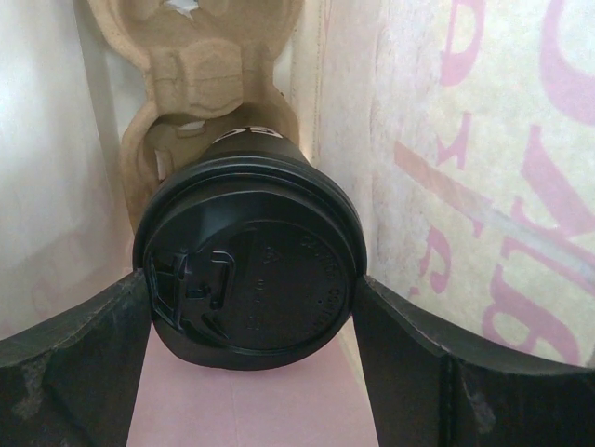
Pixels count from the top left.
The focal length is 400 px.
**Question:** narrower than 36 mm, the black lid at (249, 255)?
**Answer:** no

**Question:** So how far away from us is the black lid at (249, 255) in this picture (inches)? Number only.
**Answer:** 5.3

